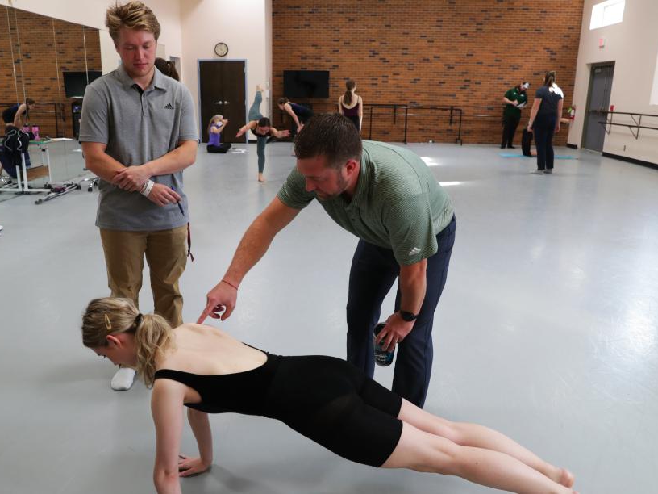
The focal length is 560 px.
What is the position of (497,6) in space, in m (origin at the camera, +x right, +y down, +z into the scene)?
(4.02, -5.77, 13.69)

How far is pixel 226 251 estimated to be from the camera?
4.46 metres

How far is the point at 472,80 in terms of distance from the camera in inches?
557

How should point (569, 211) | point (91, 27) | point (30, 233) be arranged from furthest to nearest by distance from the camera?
1. point (91, 27)
2. point (569, 211)
3. point (30, 233)

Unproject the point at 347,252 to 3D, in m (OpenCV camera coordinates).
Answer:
(0.15, 0.04, 4.56)

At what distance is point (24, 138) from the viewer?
6379mm

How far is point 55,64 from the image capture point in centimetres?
718

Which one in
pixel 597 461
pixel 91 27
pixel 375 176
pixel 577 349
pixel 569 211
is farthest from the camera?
pixel 91 27

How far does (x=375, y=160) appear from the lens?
1588mm

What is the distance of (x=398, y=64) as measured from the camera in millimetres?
14130

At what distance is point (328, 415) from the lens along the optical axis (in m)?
1.54

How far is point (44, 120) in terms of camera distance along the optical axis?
6.98 m

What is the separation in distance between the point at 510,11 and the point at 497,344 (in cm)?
1288

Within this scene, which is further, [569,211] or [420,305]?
[569,211]

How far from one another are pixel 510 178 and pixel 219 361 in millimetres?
7771

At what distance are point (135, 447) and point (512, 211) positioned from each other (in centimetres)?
510

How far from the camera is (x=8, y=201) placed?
6266mm

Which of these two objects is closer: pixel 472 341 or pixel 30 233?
pixel 472 341

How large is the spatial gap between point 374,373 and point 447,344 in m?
0.60

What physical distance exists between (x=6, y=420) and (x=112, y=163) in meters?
1.08

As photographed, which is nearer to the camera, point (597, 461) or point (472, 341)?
point (597, 461)

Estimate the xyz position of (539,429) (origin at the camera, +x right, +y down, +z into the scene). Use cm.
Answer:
(82, 71, 223)

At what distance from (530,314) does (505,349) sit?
562 millimetres
